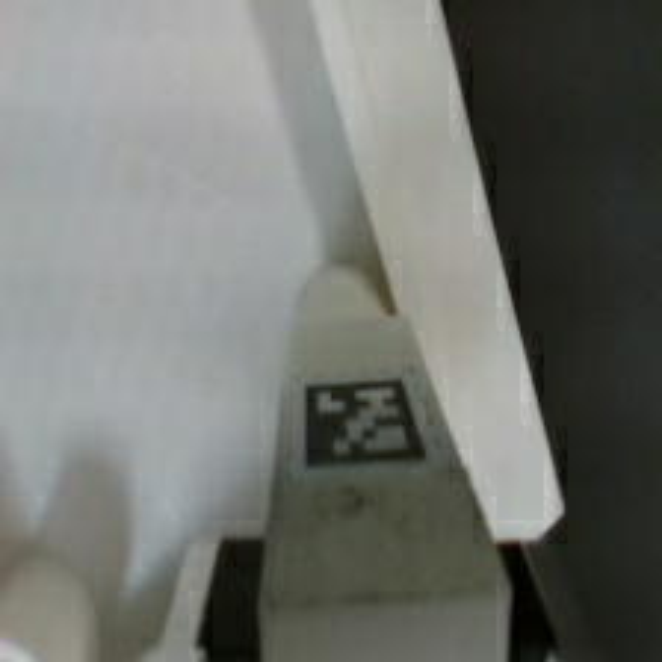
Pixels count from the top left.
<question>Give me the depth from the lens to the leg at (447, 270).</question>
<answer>roughly 12.7 centimeters</answer>
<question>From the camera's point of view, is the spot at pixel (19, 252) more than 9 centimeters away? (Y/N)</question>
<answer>Y</answer>
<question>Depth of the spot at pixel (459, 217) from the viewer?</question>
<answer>roughly 12.5 centimeters</answer>
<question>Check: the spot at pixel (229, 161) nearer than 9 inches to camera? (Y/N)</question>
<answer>Y</answer>
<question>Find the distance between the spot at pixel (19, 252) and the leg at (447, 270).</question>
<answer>roughly 13.2 centimeters</answer>
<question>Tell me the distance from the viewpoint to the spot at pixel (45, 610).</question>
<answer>roughly 15.5 centimeters</answer>
